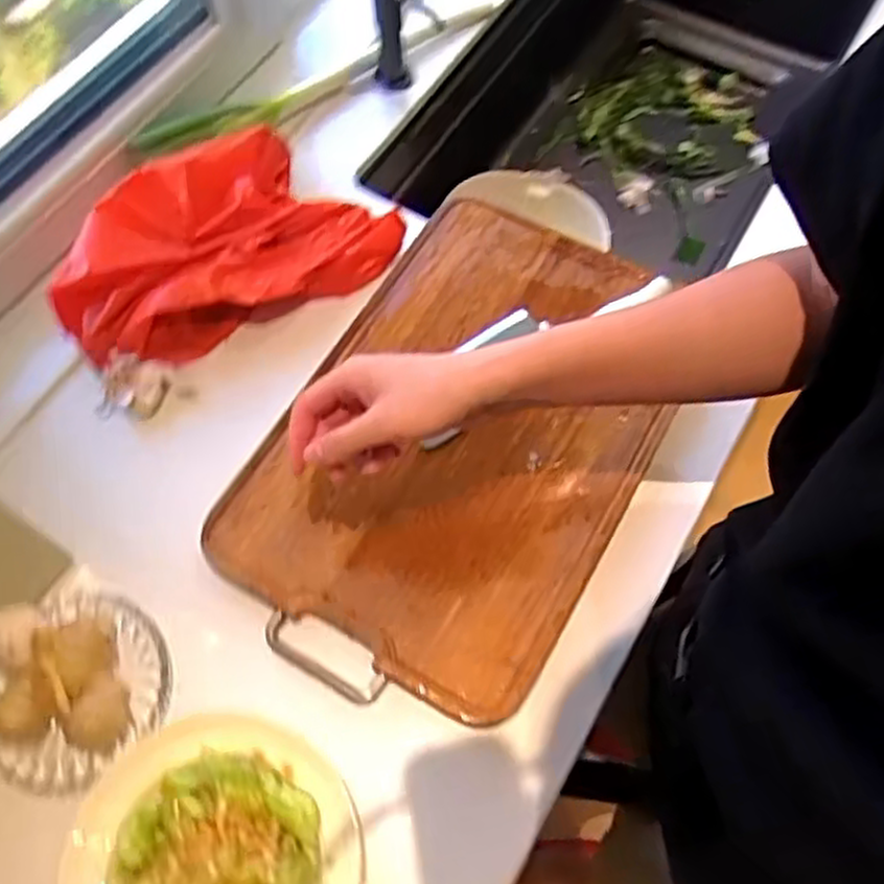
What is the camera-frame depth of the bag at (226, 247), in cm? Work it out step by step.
Opposite edges: (77, 344), (396, 209)
Actual size across the line of sight: about 32.3 cm
Apparent size = sqrt((396 - 77)^2 + (344 - 209)^2) = 346 px
Focal length: about 830 px
Distance from the camera = focal length * actual size / apparent size = 830 * 32.3 / 346 = 77.5 cm
